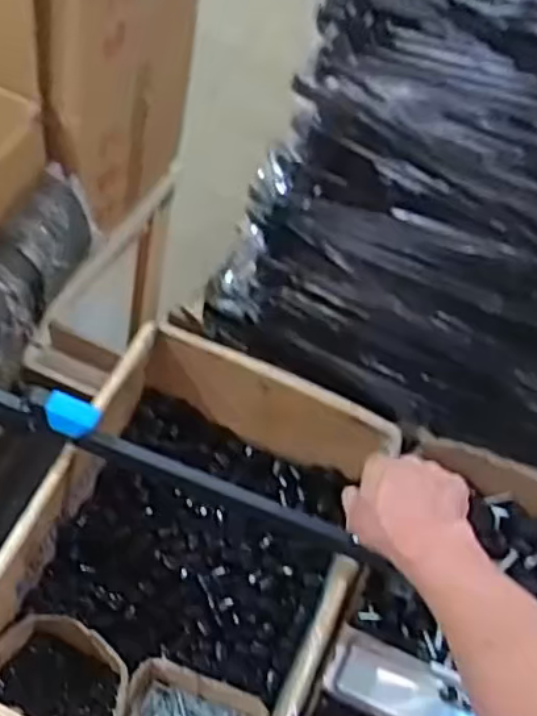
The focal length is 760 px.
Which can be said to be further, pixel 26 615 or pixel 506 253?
pixel 506 253

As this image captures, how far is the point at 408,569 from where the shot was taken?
2.020 ft

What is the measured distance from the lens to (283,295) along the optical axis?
1.950 metres

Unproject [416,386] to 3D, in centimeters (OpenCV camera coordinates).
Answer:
(32.7, 8.5, 187.6)

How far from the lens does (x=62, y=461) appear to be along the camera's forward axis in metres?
0.819

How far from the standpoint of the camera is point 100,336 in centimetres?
158.1

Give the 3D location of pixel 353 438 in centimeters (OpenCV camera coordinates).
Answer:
(9.8, 10.4, 95.0)

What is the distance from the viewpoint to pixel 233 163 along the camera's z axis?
2511mm

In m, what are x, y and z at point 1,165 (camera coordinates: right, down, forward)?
(-0.342, -0.236, 1.007)

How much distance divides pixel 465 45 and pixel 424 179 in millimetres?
241

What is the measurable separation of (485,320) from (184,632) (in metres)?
1.053

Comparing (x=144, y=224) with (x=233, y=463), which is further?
(x=144, y=224)

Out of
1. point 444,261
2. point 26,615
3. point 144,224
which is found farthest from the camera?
point 444,261

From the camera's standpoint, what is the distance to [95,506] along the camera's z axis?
0.953 metres

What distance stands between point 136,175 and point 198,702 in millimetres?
882

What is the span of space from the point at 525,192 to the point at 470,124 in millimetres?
151

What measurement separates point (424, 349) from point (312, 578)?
999 mm

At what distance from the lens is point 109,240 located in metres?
1.361

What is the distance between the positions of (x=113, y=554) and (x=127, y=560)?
1.8cm

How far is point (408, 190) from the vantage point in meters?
1.655

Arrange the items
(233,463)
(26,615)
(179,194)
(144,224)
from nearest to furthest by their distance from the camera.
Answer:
(26,615) < (233,463) < (144,224) < (179,194)

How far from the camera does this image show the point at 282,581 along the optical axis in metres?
0.923

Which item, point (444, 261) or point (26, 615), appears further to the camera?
point (444, 261)
